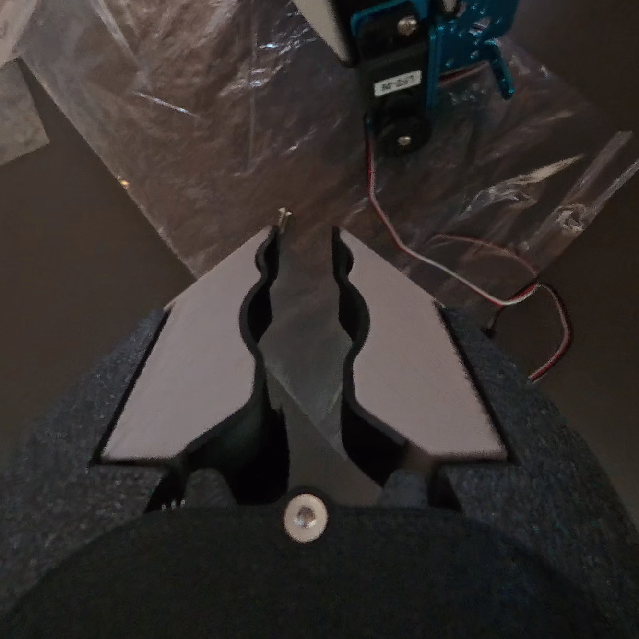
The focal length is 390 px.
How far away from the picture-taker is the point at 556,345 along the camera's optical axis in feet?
0.504

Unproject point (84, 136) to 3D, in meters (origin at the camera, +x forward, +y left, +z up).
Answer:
(0.157, 0.103, 0.082)

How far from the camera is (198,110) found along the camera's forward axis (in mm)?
159

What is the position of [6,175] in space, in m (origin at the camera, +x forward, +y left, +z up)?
(0.156, 0.135, 0.063)

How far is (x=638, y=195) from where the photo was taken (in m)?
0.159

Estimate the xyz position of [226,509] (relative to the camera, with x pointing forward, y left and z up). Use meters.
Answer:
(0.056, 0.013, -0.025)

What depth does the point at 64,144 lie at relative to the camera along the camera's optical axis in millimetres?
157

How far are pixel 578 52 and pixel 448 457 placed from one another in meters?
0.199

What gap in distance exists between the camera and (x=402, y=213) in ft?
0.514

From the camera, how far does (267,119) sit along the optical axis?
159 mm

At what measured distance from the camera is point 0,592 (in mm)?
52

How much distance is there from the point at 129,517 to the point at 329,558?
0.029 meters

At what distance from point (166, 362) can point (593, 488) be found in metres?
0.077

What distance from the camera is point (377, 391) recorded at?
77 mm

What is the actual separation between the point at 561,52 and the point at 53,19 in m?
0.237

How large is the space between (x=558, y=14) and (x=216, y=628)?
0.246 m

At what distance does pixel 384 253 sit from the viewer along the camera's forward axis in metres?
0.155
